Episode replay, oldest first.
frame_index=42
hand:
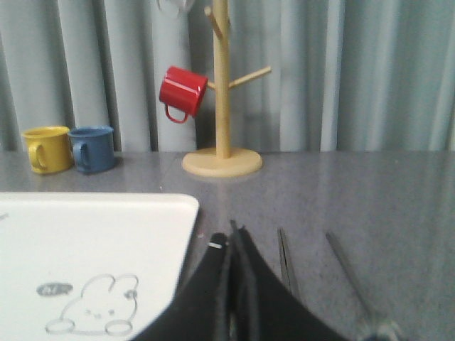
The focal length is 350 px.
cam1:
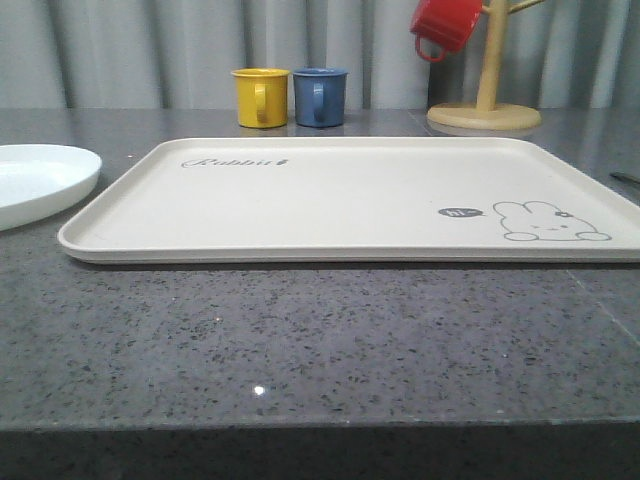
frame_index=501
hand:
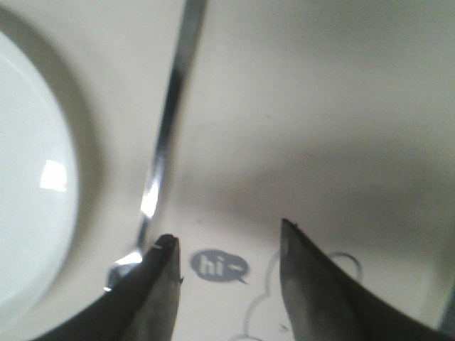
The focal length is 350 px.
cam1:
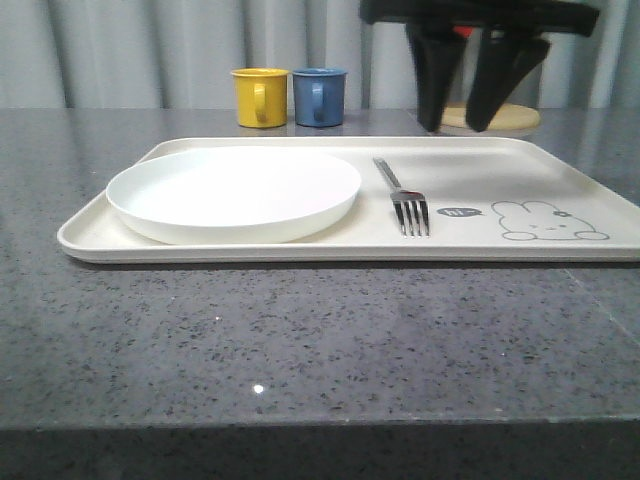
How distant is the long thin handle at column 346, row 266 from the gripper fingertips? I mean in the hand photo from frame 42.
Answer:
10.4 inches.
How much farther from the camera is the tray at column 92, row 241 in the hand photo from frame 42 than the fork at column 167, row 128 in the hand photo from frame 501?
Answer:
8.4 inches.
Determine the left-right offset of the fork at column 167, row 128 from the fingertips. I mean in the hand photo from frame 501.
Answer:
Left by 1.3 inches.
